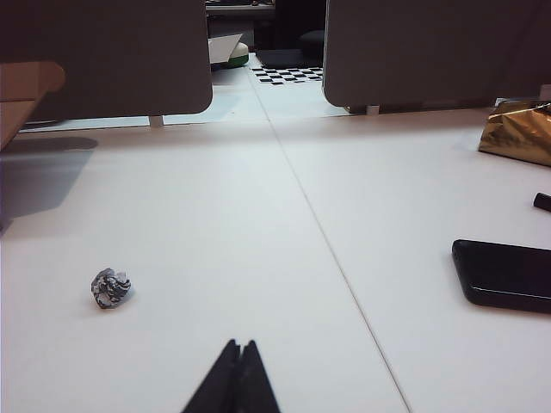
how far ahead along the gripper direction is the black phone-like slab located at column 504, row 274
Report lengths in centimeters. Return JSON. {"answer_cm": 19.4}
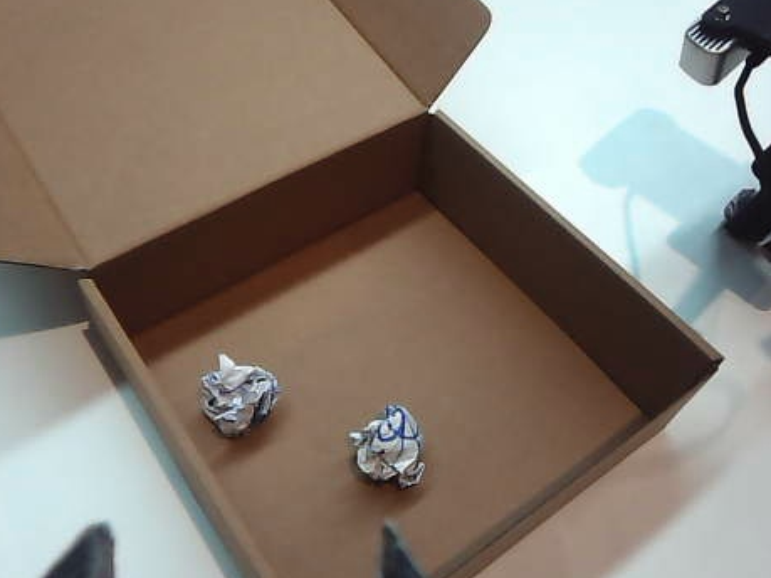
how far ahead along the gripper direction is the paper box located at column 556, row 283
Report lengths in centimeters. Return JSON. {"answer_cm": 26.0}
